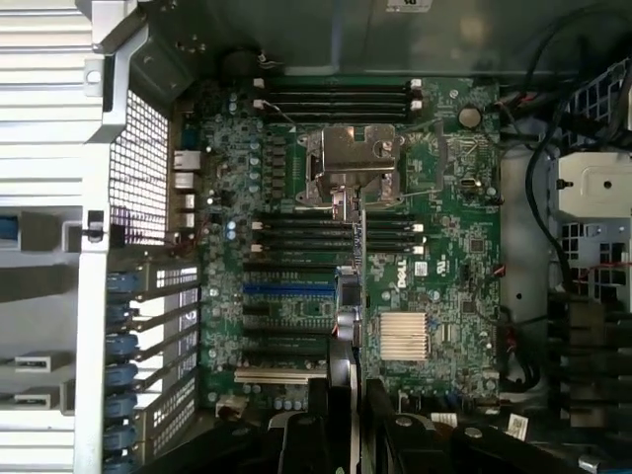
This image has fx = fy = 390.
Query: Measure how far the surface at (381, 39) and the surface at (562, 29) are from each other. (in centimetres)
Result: around 13.5 centimetres
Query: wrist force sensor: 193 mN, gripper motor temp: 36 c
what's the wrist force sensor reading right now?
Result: 193 mN
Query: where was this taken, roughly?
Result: inside an opened desktop computer case
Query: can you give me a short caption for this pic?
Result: a robot gripper reaches over a green circuit board inside an open computer case.
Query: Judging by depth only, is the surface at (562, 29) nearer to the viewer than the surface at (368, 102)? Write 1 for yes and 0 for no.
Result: 1
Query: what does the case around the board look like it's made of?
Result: metal
